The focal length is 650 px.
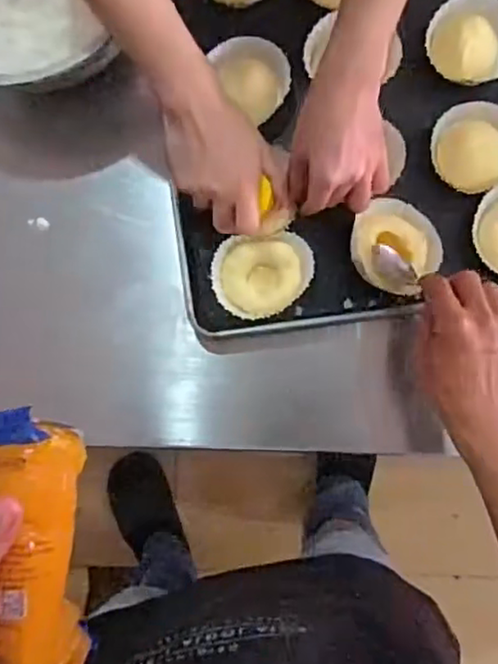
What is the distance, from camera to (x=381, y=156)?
598mm

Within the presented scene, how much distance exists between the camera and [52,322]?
789mm

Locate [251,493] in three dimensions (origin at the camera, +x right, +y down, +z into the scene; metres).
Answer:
(0.005, 0.349, 1.458)

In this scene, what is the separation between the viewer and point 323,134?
1.887 feet

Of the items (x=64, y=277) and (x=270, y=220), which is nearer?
(x=270, y=220)

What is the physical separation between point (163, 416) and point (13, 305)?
227 millimetres

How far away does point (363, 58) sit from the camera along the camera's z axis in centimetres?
55.2

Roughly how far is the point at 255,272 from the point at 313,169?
12.4 centimetres

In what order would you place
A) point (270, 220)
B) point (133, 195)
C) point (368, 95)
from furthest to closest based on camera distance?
point (133, 195) → point (270, 220) → point (368, 95)

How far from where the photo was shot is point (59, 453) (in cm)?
33.9

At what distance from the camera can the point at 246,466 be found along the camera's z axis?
4.866 ft

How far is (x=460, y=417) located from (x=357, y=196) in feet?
0.722

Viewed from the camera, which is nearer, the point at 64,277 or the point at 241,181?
the point at 241,181

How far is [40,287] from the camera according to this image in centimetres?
76.6

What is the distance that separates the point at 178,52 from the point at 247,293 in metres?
0.240

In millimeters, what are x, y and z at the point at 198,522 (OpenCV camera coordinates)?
(-109, 413, 1465)

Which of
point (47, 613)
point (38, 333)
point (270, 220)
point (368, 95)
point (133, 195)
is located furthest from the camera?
point (38, 333)

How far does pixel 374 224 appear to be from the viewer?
2.085 ft

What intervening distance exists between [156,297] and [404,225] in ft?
0.997

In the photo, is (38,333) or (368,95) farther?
(38,333)

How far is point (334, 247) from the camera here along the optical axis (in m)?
0.660

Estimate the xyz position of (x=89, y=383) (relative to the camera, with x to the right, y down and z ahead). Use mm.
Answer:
(-196, 62, 812)

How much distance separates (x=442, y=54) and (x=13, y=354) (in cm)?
61.4
